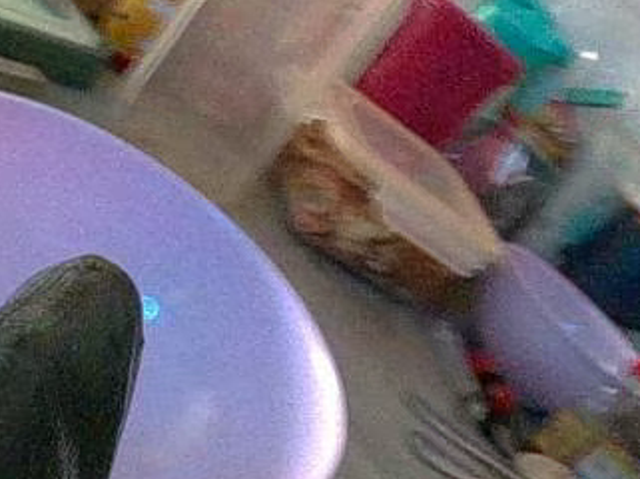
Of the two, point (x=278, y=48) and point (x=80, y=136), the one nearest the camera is point (x=80, y=136).
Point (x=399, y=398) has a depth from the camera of 41.1cm.
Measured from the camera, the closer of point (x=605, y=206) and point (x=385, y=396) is point (x=385, y=396).
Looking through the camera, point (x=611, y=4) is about 67.0cm away.
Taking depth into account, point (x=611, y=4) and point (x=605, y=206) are 17.7cm apart.
